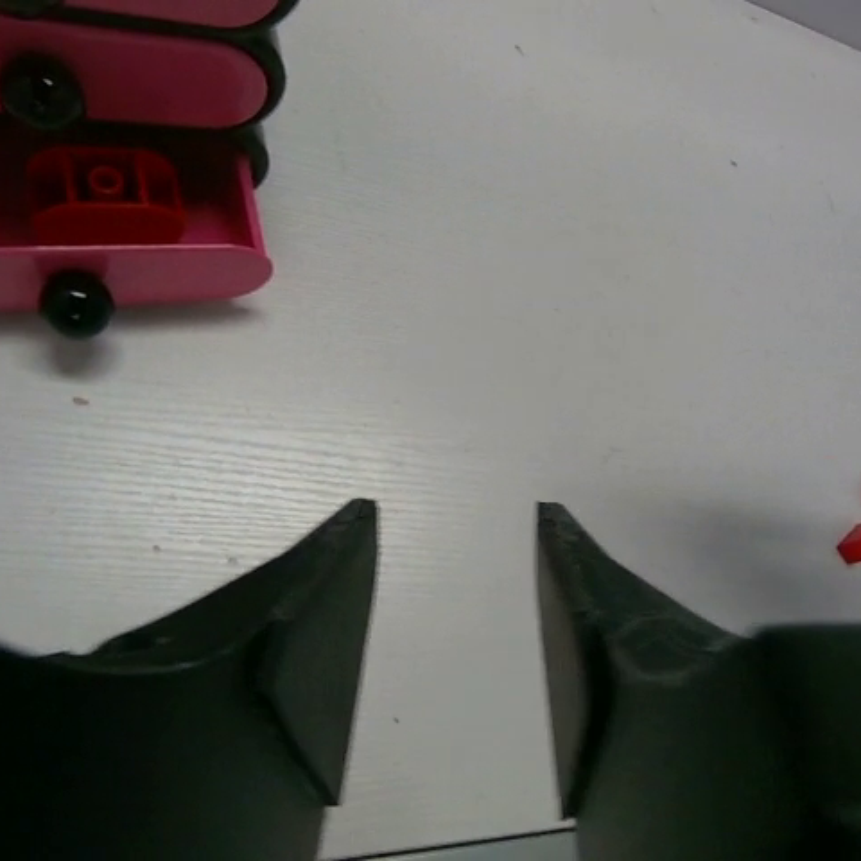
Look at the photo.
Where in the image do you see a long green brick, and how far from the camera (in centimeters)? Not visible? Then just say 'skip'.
skip
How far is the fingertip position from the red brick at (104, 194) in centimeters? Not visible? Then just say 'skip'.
27
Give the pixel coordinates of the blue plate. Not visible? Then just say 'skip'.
skip
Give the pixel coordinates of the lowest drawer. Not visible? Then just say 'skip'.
(99, 275)
